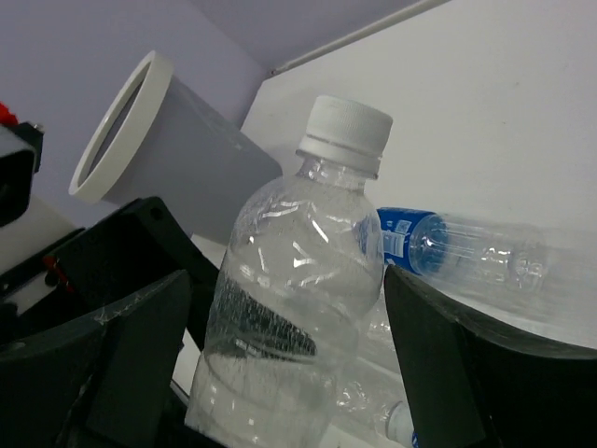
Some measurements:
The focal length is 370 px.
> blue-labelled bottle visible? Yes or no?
yes
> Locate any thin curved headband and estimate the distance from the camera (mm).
I can't find the thin curved headband in this picture.
